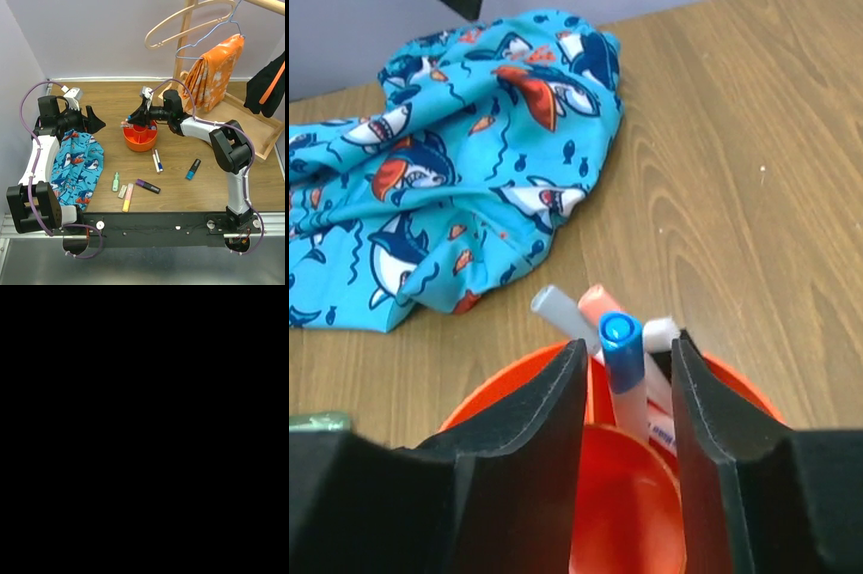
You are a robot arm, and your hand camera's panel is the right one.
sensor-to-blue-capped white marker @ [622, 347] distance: 131 millimetres
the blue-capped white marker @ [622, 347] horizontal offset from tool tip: 1 millimetre left
